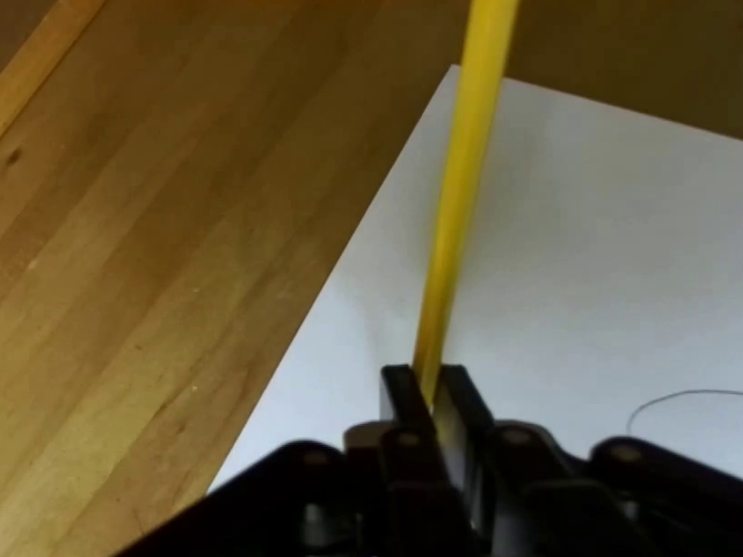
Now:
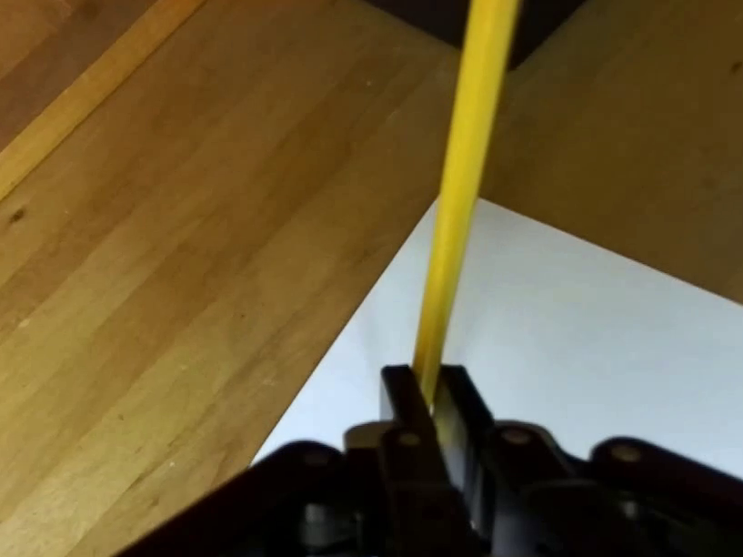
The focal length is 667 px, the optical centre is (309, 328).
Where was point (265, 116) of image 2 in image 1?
[255, 19]
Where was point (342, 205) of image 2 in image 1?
[344, 101]
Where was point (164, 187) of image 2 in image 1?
[157, 107]
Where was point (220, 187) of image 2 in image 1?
[215, 100]
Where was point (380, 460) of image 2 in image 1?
on the gripper
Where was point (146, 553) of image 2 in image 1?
on the gripper
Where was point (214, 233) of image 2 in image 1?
[213, 149]
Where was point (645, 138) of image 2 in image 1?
out of view
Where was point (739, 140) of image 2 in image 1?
out of view
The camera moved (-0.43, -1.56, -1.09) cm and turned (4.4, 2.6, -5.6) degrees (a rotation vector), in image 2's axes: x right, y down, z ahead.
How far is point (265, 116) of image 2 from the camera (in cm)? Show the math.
Match in image 1: (255, 19)
Lens distortion: small
Corrected for the turn = (255, 19) rotated by (-4.4, -2.6, 5.6) degrees = (254, 73)
Parallax in y = 73 - 116 = -43 px
Pixels from centre = 73 - 328 = -255 px
Depth = (focal length * move down - pixels from centre * move ahead) / parallax = (667 * (-1.56) - (-255) * (-1.09)) / (-43) = (-1040.52 - 277.95) / (-43) = -1318.47 / (-43) = 30.7 cm
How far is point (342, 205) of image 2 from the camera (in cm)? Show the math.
Match in image 1: (344, 101)
Lens distortion: small
Corrected for the turn = (344, 101) rotated by (-4.4, -2.6, 5.6) degrees = (332, 160)
Parallax in y = 160 - 205 = -45 px
Pixels from centre = 160 - 328 = -168 px
Depth = (focal length * move down - pixels from centre * move ahead) / parallax = (667 * (-1.56) - (-168) * (-1.09)) / (-45) = (-1040.52 - 183.12) / (-45) = -1223.64 / (-45) = 27.2 cm
